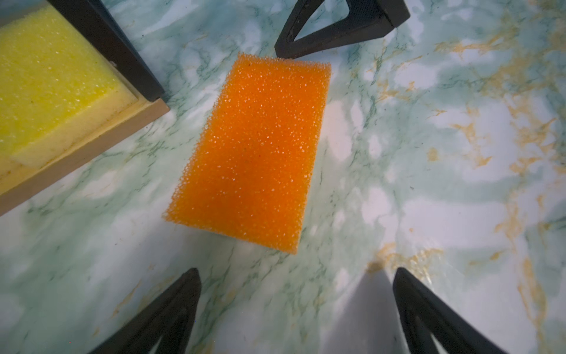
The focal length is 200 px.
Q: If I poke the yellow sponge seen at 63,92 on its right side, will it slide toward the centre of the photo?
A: No
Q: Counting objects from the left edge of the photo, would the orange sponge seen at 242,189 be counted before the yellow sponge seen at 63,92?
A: No
